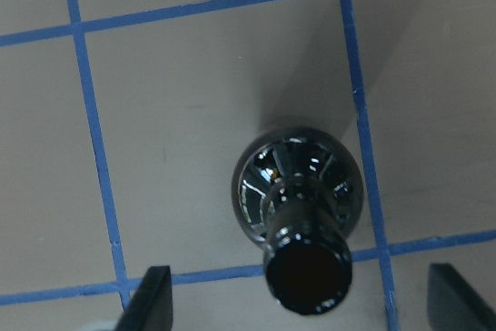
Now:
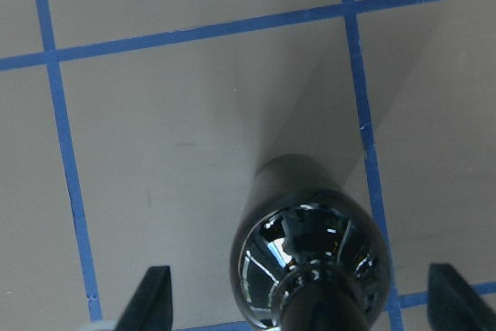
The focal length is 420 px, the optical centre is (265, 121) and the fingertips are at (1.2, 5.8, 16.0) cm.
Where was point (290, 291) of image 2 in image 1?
[275, 201]
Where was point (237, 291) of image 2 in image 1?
[240, 218]
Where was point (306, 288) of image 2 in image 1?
[291, 202]
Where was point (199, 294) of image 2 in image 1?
[209, 240]
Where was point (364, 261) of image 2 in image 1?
[341, 186]
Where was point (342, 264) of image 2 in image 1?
[323, 181]
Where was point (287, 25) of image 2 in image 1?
out of view
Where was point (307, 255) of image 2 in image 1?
[291, 168]
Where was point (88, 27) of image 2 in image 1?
[110, 2]
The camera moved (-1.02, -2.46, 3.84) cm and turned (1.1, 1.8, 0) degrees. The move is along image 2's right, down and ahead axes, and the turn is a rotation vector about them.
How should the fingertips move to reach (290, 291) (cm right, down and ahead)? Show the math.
In image 1: (275, 201)
Lens distortion: small
With the camera's turn undone = (275, 201) rotated by (-1.1, -1.8, 0) degrees = (262, 209)
Parallax in y = 209 - 291 = -82 px
Pixels from centre = 209 - 121 = 88 px
Depth = (focal length * move down - pixels from centre * move ahead) / parallax = (420 * (-2.46) - 88 * 3.84) / (-82) = (-1033.2 - 337.92) / (-82) = -1371.12 / (-82) = 16.7 cm
Right of the camera = (x - centre x) * depth / focal length = (290 - 265) * 16.7 / 420 = 1.0 cm
Down from the camera = (y - centre y) * depth / focal length = (291 - 121) * 16.7 / 420 = 6.8 cm
Offset = (right, down, depth) - fingertips = (1.0, 6.8, 16.7) - (1.2, 5.8, 16.0) = (-0.2, 1.0, 0.7) cm
If I closed now, would that point be between the fingertips? maybe
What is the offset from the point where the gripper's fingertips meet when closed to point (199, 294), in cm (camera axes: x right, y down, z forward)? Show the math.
In image 1: (209, 240)
Lens distortion: small
With the camera's turn undone = (209, 240) rotated by (-1.1, -1.8, 0) degrees = (195, 249)
Parallax in y = 249 - 294 = -45 px
Pixels from centre = 249 - 121 = 128 px
Depth = (focal length * move down - pixels from centre * move ahead) / parallax = (420 * (-2.46) - 128 * 3.84) / (-45) = (-1033.2 - 491.52) / (-45) = -1524.72 / (-45) = 33.9 cm
Right of the camera = (x - centre x) * depth / focal length = (199 - 265) * 33.9 / 420 = -5.3 cm
Down from the camera = (y - centre y) * depth / focal length = (294 - 121) * 33.9 / 420 = 14.0 cm
Offset = (right, down, depth) - fingertips = (-5.3, 14.0, 33.9) - (1.2, 5.8, 16.0) = (-6.5, 8.2, 17.9) cm
If I closed now, would that point be between the fingertips? no
